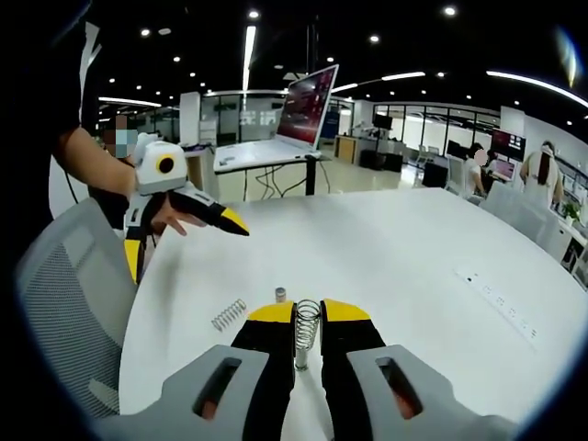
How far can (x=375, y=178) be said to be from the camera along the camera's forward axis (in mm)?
3898

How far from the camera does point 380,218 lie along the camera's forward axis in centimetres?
50.4

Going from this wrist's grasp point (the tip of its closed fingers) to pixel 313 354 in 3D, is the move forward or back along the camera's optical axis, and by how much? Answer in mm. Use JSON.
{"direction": "forward", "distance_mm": 55}

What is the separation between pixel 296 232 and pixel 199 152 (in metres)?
1.870

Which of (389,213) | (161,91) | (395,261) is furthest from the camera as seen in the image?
(161,91)

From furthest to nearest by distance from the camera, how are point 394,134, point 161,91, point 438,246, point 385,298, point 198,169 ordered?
point 394,134
point 161,91
point 198,169
point 438,246
point 385,298

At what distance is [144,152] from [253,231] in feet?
0.928

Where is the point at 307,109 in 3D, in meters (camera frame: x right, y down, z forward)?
(0.016, -0.302, 0.489)

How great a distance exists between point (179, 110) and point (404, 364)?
614.1 cm

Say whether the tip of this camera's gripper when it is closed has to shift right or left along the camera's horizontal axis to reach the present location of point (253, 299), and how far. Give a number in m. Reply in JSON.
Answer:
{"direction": "left", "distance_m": 0.072}

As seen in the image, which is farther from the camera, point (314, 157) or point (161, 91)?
point (161, 91)

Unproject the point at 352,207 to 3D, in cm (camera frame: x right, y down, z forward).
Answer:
(14.9, -3.0, 56.1)

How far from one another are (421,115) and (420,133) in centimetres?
60.8

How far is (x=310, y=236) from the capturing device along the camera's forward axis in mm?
412

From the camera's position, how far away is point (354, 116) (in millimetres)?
5387

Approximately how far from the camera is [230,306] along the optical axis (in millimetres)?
231

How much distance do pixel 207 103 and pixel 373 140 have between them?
483.8 cm

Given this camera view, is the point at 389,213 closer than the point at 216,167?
No

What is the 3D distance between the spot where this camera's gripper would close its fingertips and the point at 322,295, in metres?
0.152

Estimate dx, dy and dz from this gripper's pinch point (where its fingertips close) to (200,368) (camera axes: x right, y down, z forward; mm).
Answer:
(-38, -11, -82)

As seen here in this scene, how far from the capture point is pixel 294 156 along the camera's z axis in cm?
44.6

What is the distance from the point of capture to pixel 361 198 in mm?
631

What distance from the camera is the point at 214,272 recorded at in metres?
0.294

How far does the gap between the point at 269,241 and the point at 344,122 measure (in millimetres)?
6061

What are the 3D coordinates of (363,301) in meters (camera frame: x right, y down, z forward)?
(0.089, 0.122, 0.253)

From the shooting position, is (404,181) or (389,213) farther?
(404,181)

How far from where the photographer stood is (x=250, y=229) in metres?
0.428
